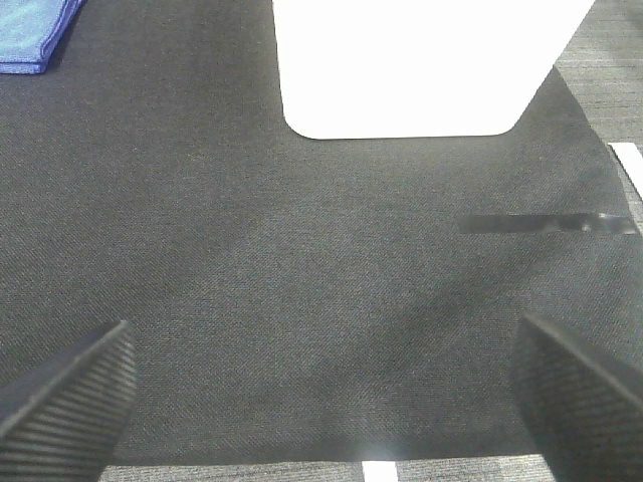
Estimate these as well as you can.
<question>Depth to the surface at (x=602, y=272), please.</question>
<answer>381 mm</answer>
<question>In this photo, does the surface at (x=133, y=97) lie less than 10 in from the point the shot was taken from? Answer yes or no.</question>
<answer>no</answer>
